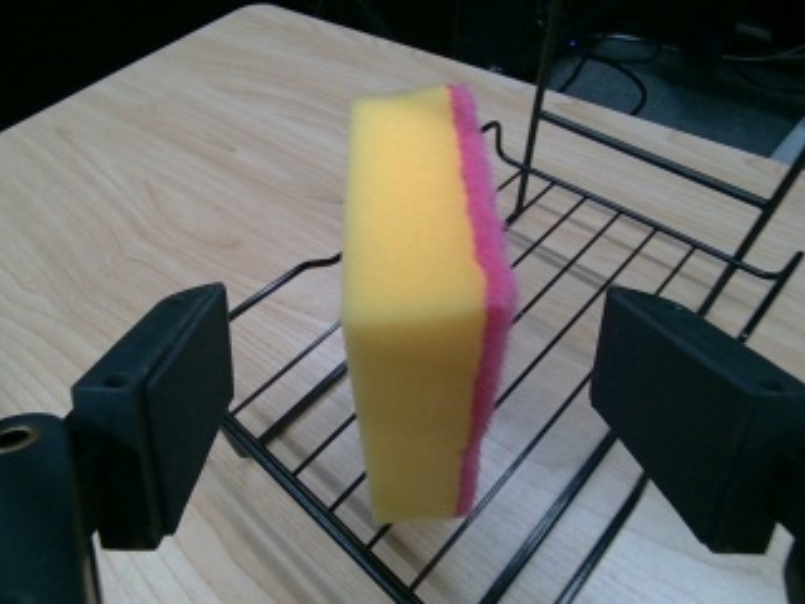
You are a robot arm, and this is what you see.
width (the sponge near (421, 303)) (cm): 2.8
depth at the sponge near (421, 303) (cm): 9.0
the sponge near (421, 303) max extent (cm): 11.9
